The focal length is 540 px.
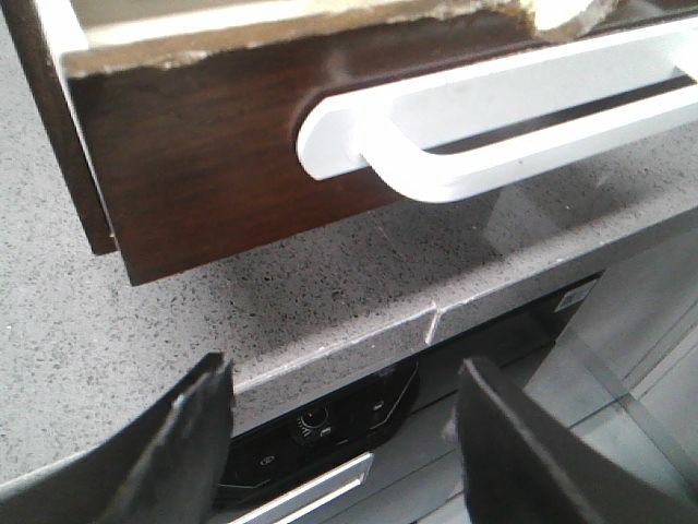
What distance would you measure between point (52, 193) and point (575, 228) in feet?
1.147

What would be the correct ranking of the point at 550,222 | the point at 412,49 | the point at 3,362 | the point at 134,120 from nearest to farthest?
the point at 134,120, the point at 412,49, the point at 3,362, the point at 550,222

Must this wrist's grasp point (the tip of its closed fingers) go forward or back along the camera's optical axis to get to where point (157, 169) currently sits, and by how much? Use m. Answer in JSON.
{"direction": "forward", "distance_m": 0.028}

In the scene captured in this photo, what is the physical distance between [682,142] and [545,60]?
348mm

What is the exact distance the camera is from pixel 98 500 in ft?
0.204

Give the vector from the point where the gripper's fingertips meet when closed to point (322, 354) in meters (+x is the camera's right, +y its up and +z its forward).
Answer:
(-0.015, -0.029, 0.176)

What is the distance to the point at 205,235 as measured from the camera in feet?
0.561

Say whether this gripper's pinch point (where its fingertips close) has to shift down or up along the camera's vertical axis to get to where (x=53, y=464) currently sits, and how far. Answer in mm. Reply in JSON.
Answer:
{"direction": "down", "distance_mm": 66}

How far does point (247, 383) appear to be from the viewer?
0.277 m

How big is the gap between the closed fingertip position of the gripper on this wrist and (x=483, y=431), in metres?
0.031

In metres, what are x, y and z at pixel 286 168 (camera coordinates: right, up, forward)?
(-0.020, 0.022, 0.168)

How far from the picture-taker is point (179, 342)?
0.287 m

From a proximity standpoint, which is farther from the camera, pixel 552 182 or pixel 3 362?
pixel 552 182

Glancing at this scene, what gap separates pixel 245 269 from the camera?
32.3 cm

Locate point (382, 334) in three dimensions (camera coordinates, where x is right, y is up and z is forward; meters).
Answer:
(0.019, -0.054, 0.308)

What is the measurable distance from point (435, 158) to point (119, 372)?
203mm

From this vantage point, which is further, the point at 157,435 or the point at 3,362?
the point at 3,362

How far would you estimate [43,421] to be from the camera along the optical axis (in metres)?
0.252

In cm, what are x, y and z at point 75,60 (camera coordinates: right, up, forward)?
(-6.0, 3.9, 11.9)

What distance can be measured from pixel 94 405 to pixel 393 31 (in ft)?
0.725

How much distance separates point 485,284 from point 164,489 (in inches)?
11.26

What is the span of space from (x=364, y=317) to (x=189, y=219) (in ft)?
0.544

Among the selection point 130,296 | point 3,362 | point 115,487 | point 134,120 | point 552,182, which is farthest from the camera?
point 552,182

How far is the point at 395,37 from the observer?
0.154m

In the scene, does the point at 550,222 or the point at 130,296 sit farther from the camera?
the point at 550,222

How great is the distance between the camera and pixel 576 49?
7.57 inches

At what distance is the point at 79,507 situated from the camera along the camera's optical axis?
2.38 inches
